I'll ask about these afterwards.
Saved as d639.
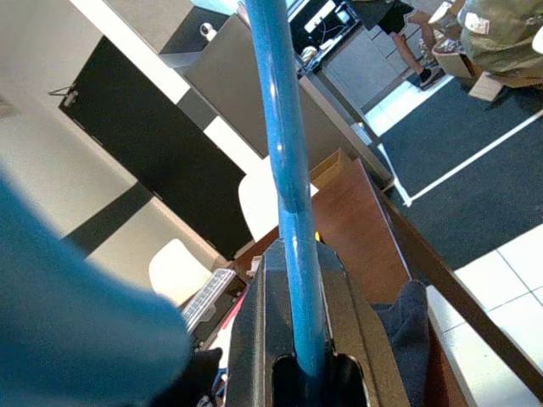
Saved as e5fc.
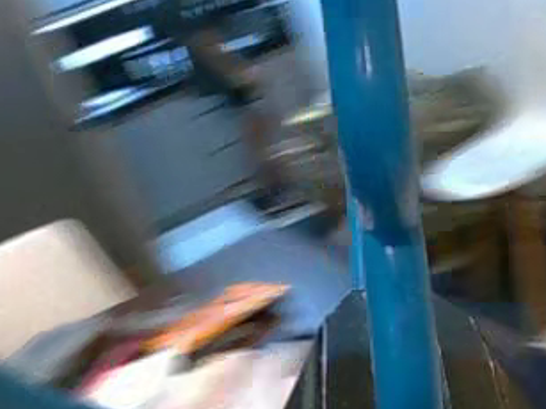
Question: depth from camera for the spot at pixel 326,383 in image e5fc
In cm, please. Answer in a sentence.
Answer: From where the picture was taken, the spot at pixel 326,383 in image e5fc is about 7.8cm away.

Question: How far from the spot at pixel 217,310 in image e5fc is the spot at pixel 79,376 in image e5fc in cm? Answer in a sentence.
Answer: The spot at pixel 79,376 in image e5fc and the spot at pixel 217,310 in image e5fc are 14.7cm apart.

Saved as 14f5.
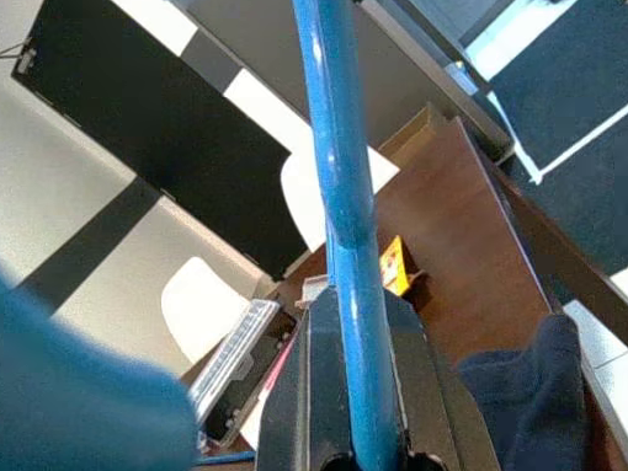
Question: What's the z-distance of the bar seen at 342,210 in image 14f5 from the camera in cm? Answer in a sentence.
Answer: The bar seen at 342,210 in image 14f5 sits 6.2cm from the camera.

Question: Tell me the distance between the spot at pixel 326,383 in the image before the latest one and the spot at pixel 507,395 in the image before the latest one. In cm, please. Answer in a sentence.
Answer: The distance of the spot at pixel 326,383 in the image before the latest one from the spot at pixel 507,395 in the image before the latest one is about 2.1cm.

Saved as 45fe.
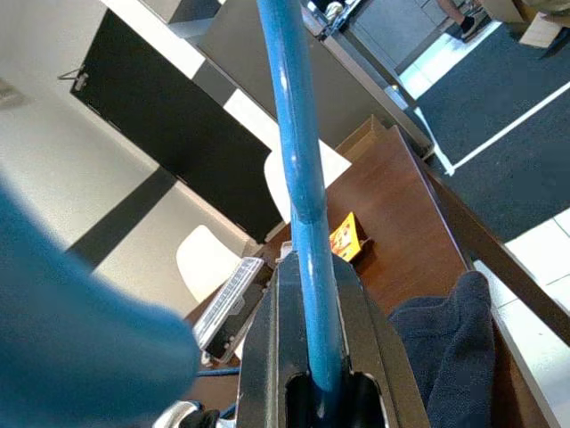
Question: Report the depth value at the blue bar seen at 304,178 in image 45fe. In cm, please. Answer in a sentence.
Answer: The distance from the camera to the blue bar seen at 304,178 in image 45fe is 5.9cm.

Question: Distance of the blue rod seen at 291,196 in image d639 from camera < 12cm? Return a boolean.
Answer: true

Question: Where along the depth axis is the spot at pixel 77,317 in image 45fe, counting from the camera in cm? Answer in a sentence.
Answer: The distance from the camera to the spot at pixel 77,317 in image 45fe comes out to 10.0cm.

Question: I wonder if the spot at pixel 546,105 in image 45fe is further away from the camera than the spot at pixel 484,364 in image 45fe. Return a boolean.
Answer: true

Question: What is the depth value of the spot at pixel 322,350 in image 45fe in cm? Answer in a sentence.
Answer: Measured from the camera, the spot at pixel 322,350 in image 45fe is 6.6cm away.

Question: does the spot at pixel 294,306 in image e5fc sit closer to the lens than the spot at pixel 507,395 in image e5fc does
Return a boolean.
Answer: false

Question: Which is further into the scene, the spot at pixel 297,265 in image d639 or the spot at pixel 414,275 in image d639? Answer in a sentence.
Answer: Of the two, the spot at pixel 297,265 in image d639 and the spot at pixel 414,275 in image d639, the farther is the spot at pixel 414,275 in image d639.

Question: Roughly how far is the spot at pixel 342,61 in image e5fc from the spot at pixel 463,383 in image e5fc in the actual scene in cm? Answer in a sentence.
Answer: The distance of the spot at pixel 342,61 in image e5fc from the spot at pixel 463,383 in image e5fc is about 3.9cm.

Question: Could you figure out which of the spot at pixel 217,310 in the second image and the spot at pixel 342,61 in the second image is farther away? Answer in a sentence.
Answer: Comparing the spot at pixel 217,310 in the second image with the spot at pixel 342,61 in the second image, the object at greater depth is the spot at pixel 217,310 in the second image.

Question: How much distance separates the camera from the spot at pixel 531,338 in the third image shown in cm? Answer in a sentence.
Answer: The spot at pixel 531,338 in the third image shown lies at roughly 26.2cm from the camera.

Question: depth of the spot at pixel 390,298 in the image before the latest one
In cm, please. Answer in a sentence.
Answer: In camera coordinates, the spot at pixel 390,298 in the image before the latest one has a depth of 9.0cm.

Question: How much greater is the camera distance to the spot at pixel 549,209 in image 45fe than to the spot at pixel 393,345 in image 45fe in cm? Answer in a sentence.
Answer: From the viewpoint, the spot at pixel 549,209 in image 45fe is farther than the spot at pixel 393,345 in image 45fe by approximately 101.8cm.

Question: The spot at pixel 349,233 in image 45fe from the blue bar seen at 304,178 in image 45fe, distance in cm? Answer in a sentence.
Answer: From the spot at pixel 349,233 in image 45fe to the blue bar seen at 304,178 in image 45fe it is 38.4cm.

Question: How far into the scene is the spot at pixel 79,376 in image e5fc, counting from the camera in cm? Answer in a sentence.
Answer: The spot at pixel 79,376 in image e5fc appears at a camera distance of 72.2cm.

